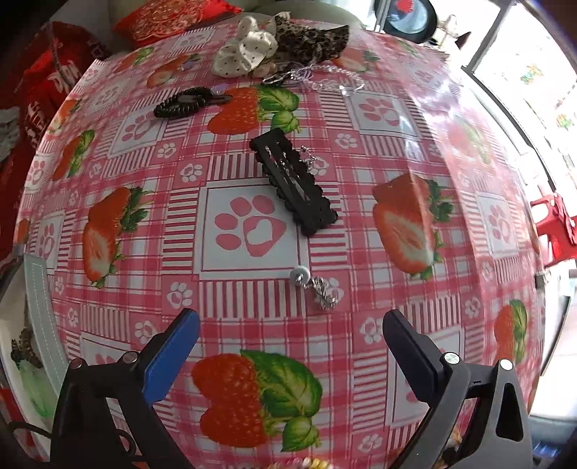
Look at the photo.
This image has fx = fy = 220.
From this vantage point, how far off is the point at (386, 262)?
144 mm
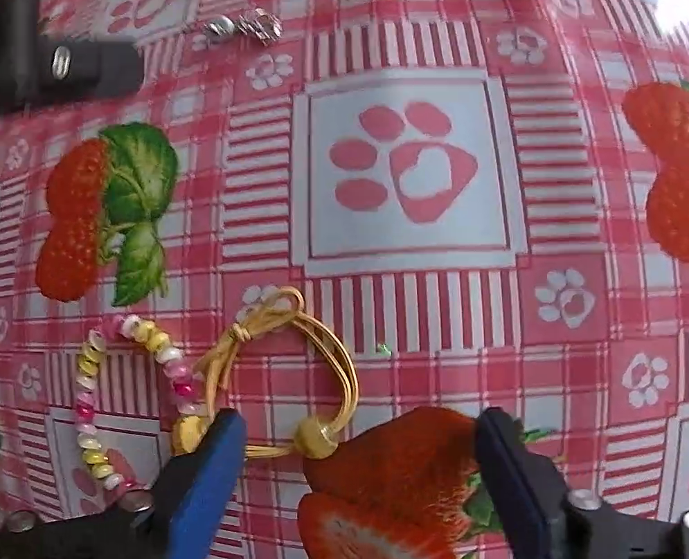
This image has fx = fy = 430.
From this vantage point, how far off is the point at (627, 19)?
127 mm
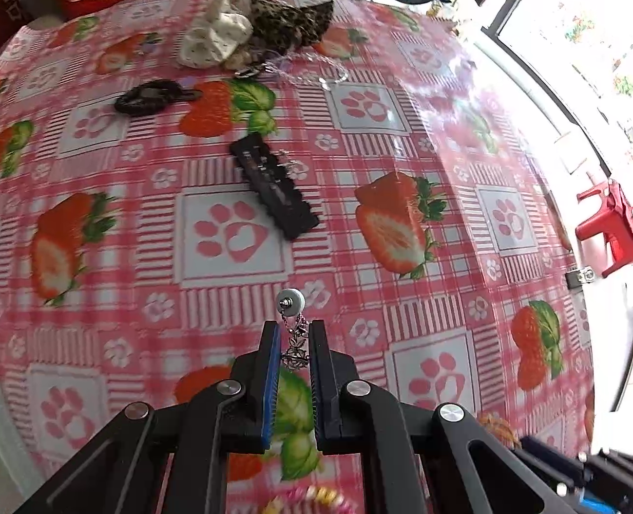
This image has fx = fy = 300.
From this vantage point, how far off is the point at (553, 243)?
261 mm
